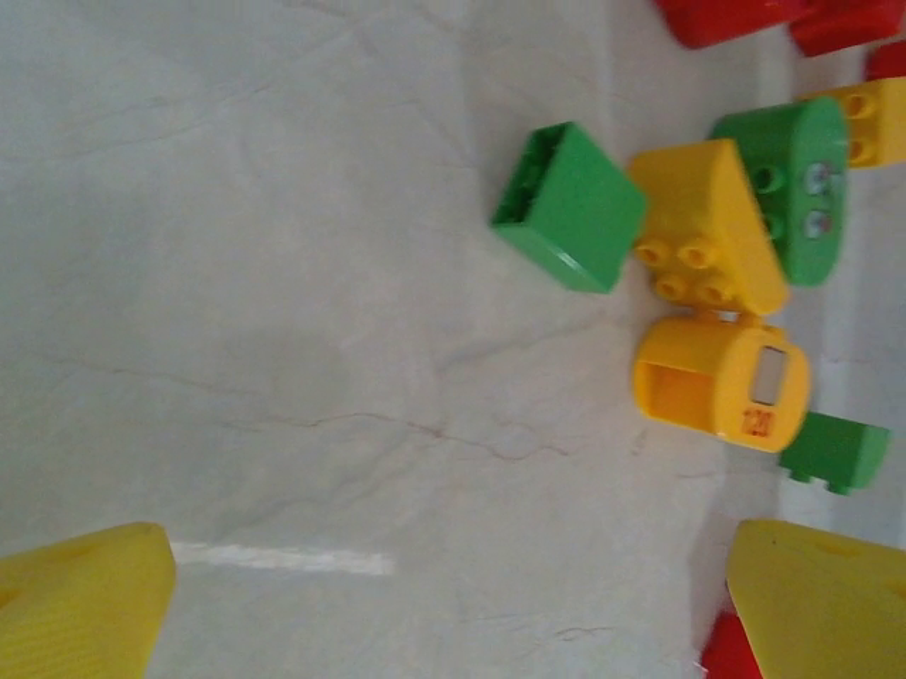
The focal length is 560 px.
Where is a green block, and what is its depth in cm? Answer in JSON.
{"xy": [569, 207], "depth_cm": 14.5}
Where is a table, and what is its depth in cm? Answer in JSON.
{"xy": [283, 355], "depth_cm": 12.5}
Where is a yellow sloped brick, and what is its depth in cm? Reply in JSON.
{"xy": [707, 227], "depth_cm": 15.8}
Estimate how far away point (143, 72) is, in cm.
10.2
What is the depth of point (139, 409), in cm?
11.0
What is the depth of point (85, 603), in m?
0.072
